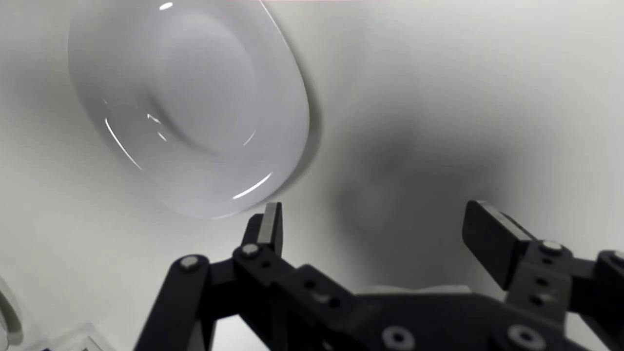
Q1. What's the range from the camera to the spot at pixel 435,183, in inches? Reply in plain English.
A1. The camera sees the spot at pixel 435,183 at a depth of 10 in.

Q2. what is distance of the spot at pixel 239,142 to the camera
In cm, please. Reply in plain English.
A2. The spot at pixel 239,142 appears at a camera distance of 31 cm.

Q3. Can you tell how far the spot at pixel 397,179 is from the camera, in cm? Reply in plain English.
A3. The z-distance from the camera to the spot at pixel 397,179 is 27 cm.

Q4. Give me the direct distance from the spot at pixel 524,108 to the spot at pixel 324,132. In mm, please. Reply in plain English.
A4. A string stretched from the spot at pixel 524,108 to the spot at pixel 324,132 would measure 142 mm.

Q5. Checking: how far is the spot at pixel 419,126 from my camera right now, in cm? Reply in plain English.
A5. From where the picture was taken, the spot at pixel 419,126 is about 25 cm away.

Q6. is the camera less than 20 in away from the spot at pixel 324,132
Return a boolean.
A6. True

